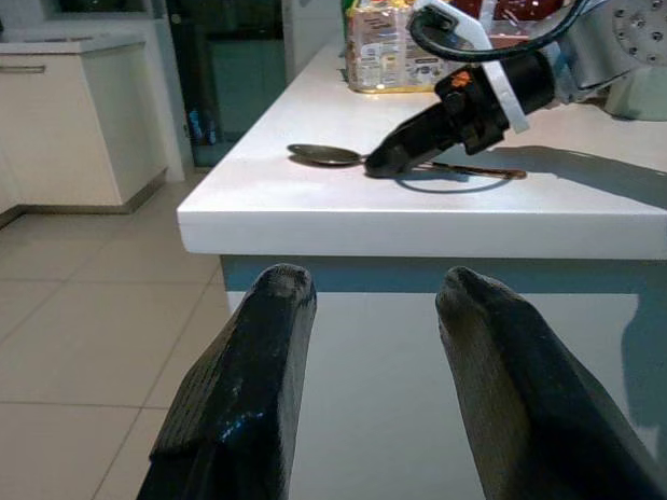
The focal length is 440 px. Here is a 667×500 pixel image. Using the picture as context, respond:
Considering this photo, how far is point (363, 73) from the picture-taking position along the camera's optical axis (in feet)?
2.124

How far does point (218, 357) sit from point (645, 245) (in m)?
0.314

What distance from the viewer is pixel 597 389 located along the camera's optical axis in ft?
0.208

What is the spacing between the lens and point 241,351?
65 mm

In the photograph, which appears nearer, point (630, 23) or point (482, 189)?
point (630, 23)

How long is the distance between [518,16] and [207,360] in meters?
0.682

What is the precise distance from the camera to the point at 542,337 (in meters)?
0.068

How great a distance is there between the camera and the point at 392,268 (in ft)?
1.076

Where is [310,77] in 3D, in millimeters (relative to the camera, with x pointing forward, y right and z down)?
(796, -42, -317)

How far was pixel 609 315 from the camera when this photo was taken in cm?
33.0

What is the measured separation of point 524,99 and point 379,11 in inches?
15.67

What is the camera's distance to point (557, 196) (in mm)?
304

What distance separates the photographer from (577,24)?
0.265 meters

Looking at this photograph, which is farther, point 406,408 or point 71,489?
point 71,489

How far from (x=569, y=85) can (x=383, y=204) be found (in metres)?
0.148

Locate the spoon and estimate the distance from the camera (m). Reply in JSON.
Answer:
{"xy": [327, 155], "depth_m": 0.375}

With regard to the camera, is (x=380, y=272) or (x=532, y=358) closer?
(x=532, y=358)

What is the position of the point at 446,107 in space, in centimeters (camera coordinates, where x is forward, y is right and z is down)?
(30.5, 7.9, -10.0)
